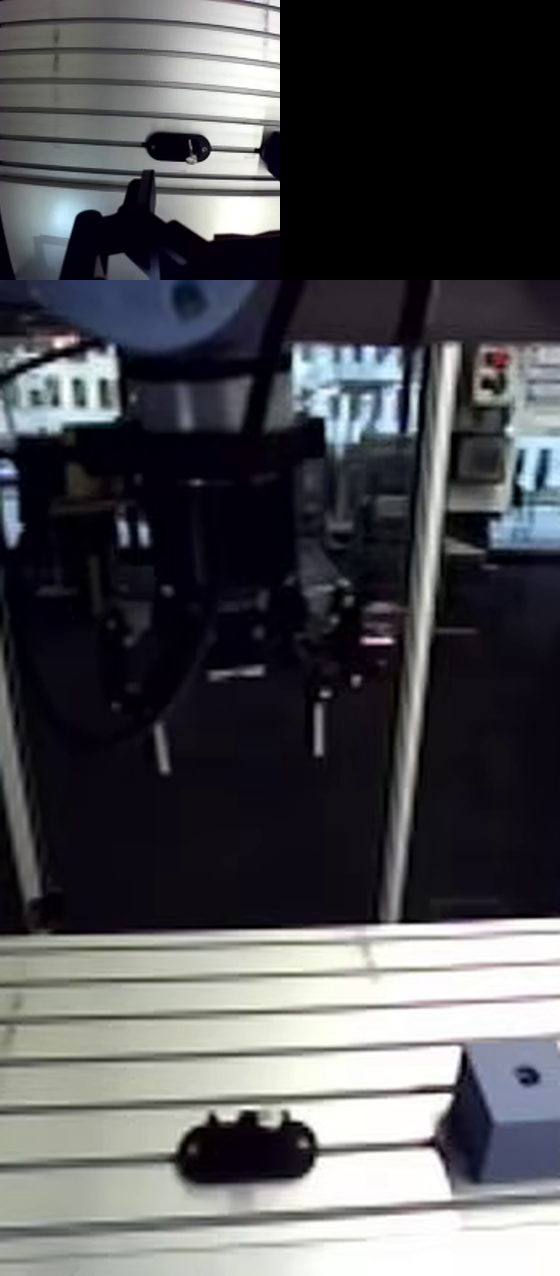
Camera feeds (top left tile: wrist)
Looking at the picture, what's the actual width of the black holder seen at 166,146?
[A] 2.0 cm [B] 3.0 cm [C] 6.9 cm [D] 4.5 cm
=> [D] 4.5 cm
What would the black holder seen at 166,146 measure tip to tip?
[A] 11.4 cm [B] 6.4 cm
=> [A] 11.4 cm
